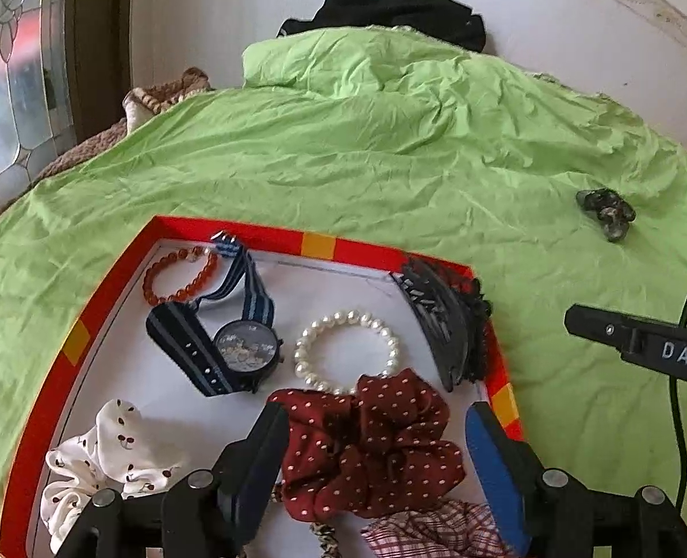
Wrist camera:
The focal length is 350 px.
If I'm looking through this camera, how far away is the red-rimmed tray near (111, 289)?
21 cm

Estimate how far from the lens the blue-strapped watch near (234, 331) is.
20 cm

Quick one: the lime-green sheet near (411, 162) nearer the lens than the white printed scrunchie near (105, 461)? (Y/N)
N

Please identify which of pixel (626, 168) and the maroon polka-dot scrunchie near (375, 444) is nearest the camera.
the maroon polka-dot scrunchie near (375, 444)

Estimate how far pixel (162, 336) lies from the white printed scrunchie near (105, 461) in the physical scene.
6 cm

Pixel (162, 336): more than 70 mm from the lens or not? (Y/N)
Y

